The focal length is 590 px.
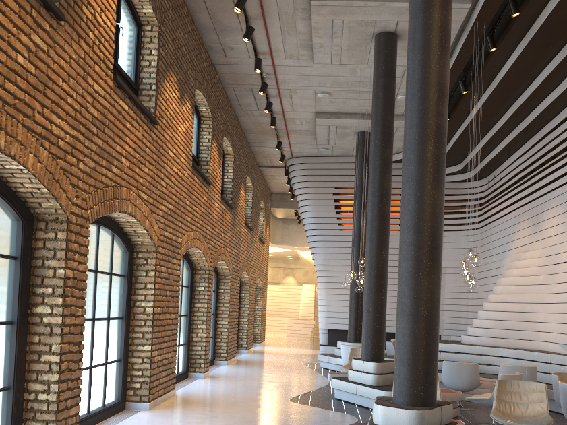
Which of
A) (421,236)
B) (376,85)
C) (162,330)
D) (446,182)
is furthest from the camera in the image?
(446,182)

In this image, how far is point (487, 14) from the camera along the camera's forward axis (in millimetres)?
9174

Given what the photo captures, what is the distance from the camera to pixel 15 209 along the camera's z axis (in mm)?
5164

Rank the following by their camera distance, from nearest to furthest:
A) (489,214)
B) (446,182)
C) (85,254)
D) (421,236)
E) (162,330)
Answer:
(421,236) → (85,254) → (162,330) → (489,214) → (446,182)

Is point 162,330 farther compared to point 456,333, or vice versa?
point 456,333

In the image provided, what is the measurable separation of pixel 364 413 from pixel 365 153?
26.7 ft

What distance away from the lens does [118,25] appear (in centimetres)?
751

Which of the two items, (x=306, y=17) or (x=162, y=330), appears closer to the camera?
(x=162, y=330)

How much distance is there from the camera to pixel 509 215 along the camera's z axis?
1384cm

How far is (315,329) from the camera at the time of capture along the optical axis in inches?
1428

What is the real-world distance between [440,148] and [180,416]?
4.82 meters

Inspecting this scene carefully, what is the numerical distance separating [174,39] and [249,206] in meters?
9.84

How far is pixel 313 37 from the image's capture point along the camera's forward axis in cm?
1035

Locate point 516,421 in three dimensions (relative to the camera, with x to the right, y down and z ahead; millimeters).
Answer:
(2530, 2256, 6151)

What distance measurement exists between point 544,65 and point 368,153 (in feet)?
17.9

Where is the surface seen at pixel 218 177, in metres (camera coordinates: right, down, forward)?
(-1.37, -0.72, 12.84)

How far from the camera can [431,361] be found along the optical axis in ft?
16.1

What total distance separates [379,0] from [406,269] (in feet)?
17.7

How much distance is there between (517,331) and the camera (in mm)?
11353

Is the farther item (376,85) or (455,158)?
(455,158)

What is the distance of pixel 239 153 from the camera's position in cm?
1574

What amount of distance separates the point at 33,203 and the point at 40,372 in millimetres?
1504

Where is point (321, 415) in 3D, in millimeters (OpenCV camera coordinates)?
(530, 2843, 8067)
